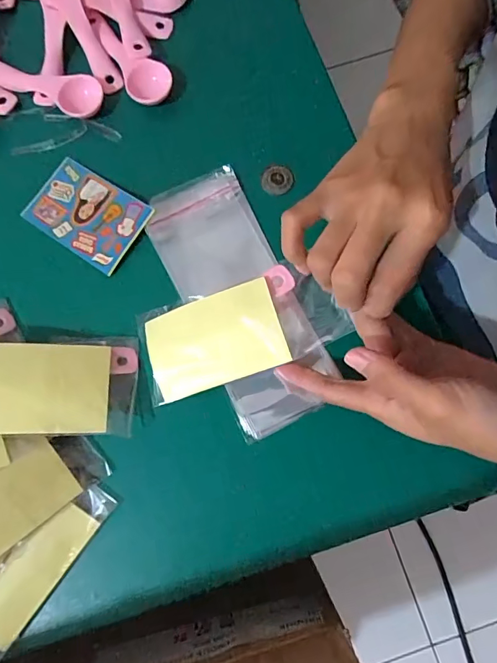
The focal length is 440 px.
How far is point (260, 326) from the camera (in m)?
0.29
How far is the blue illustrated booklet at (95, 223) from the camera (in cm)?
33.8
